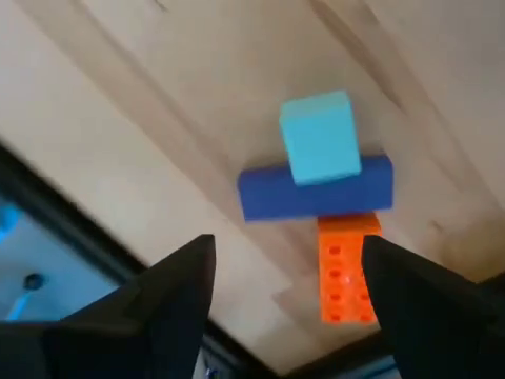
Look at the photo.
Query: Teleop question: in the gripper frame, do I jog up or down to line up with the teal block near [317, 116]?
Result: up
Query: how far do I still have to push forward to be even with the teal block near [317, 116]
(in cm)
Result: ~4.2cm
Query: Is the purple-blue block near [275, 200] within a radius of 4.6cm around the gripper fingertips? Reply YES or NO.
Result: NO
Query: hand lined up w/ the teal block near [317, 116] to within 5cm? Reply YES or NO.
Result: YES
